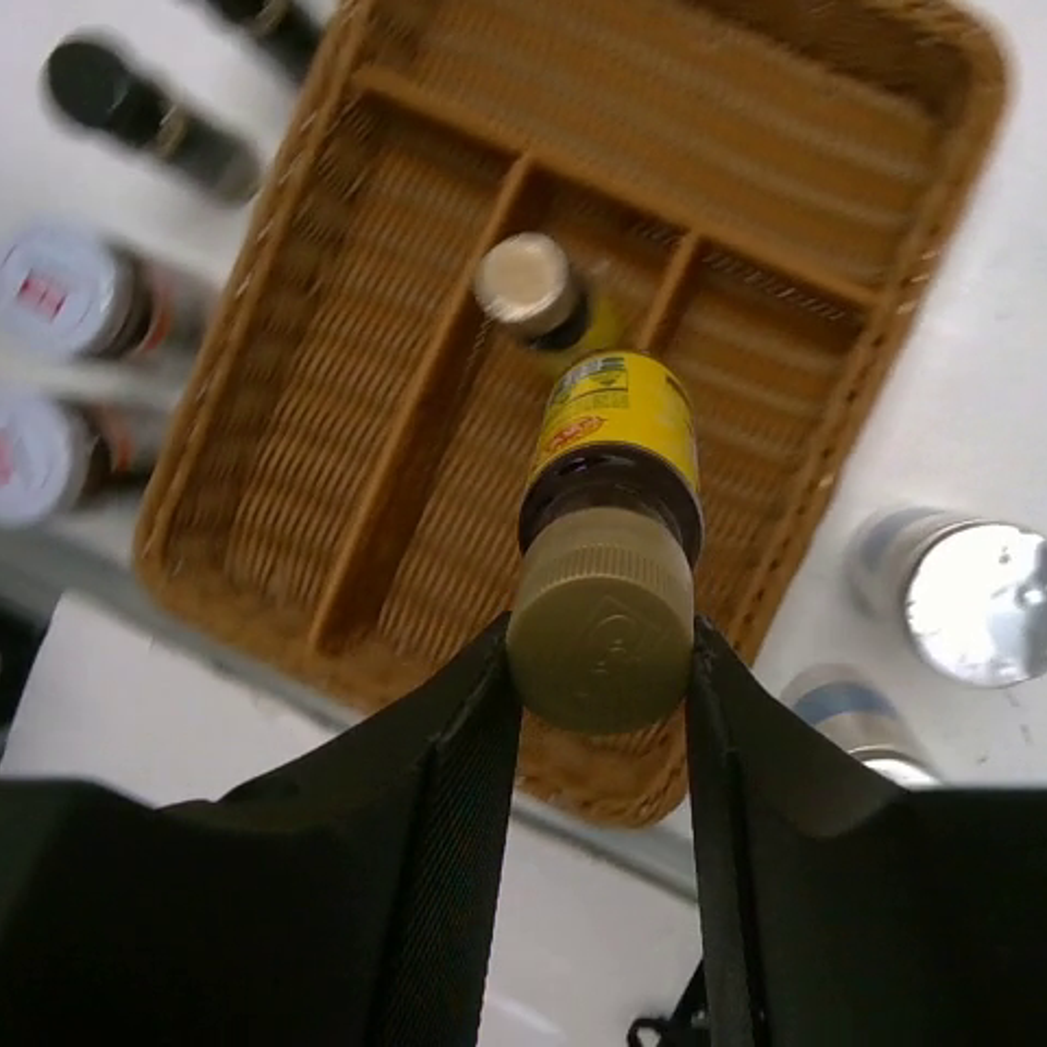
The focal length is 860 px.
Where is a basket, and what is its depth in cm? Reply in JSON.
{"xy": [755, 164], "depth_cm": 42.1}
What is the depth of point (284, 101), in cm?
44.8
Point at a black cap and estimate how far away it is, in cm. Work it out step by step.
Pixel: (90, 81)
Opposite edges: (78, 123), (127, 68)
Span in the image = sqrt((127 - 78)^2 + (123 - 68)^2) = 74 px
True span: about 3.1 cm
Distance from the camera = focal length * true span / span in the image = 860 * 3.1 / 74 = 36.0 cm
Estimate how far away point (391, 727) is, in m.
0.093
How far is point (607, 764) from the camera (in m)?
0.429
